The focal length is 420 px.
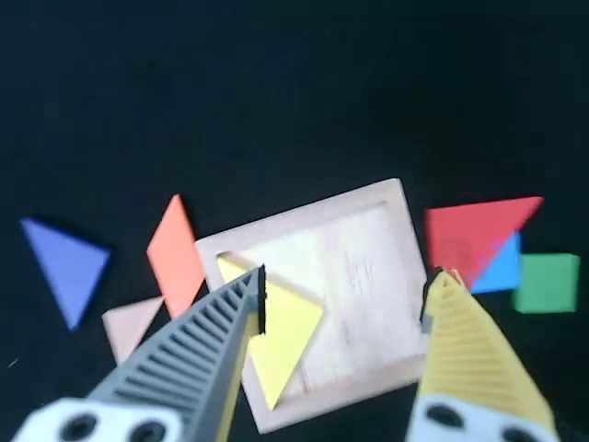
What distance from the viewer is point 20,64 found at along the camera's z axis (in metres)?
0.213

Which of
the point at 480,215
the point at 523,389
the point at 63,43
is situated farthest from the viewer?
the point at 480,215

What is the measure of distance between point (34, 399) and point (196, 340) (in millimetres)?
197

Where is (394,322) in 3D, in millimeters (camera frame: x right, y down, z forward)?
(63, 62, 241)

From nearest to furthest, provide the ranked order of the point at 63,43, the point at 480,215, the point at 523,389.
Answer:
the point at 523,389
the point at 63,43
the point at 480,215

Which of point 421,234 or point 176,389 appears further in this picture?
point 421,234

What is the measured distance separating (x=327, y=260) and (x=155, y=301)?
9.8 centimetres

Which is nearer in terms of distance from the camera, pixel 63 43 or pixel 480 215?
pixel 63 43

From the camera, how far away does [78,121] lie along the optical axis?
0.217 metres

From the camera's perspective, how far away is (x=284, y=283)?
234 mm

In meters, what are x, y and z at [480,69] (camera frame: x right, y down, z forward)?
(0.106, -0.079, 0.226)

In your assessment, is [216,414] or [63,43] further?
[63,43]

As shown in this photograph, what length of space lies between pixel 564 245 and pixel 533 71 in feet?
0.330

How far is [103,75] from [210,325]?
0.168 m

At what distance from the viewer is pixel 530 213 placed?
0.240m

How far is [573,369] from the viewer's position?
25.5cm

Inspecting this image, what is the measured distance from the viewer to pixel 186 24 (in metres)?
0.215

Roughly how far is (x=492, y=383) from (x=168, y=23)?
21.1 cm

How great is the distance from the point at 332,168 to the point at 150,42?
0.375 ft

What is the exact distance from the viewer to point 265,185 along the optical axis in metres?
0.228

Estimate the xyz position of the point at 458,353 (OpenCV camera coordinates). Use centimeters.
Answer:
(3.8, 3.0, 9.3)

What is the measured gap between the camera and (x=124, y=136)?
0.219 meters

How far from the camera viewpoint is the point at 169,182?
22.5 centimetres
